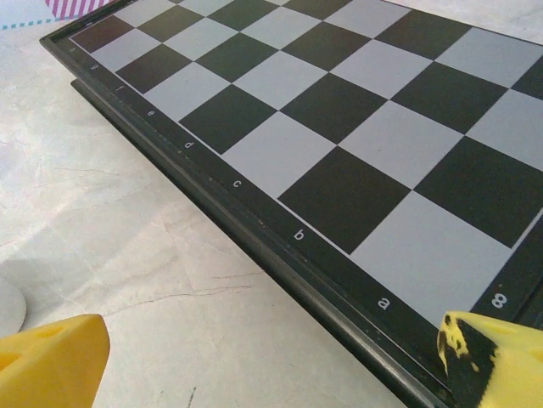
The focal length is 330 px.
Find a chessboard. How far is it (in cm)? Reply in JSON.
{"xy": [365, 133], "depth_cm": 15.8}
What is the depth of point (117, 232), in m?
0.20
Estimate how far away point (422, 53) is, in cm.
18.4
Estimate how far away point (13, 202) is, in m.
0.23
